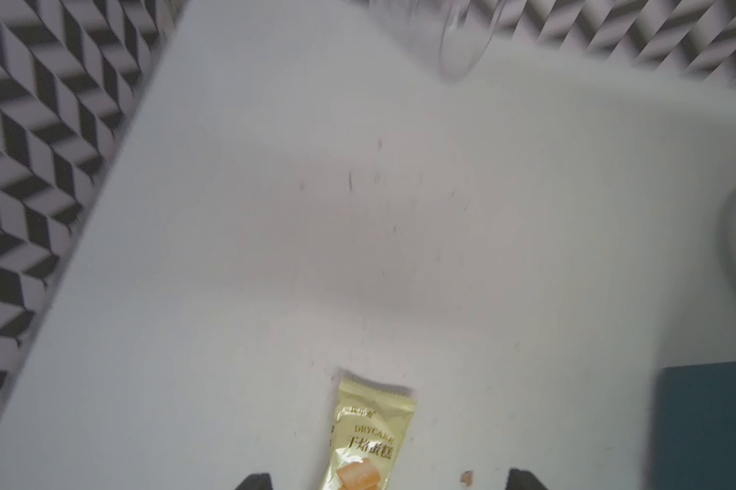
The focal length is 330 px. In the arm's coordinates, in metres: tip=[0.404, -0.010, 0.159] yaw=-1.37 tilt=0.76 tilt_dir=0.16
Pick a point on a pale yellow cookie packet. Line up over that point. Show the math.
Pale yellow cookie packet: pixel (359, 453)
Spot straight below the gripper: (348, 416)
Error right in the picture ≈ 0.007 m
Error up in the picture ≈ -0.024 m
Picture right, in the arm's axes = (cos(yaw), sin(yaw)) = (cos(-1.37), sin(-1.37)) = (0.199, -0.980)
Picture up, in the arm's axes = (-sin(yaw), cos(yaw)) = (0.980, 0.199)
Move = error right · picture right + error up · picture up = 0.007 · (0.199, -0.980) + (-0.024) · (0.980, 0.199) = (-0.022, -0.012) m
Target = tip + move = (0.404, -0.010) + (-0.022, -0.012) = (0.382, -0.022) m
Distance to move = √((-0.022)² + (-0.012)²) = 0.025 m
Lined up to begin with (within 0.02 m)? 0.025 ≥ 0.02, so no
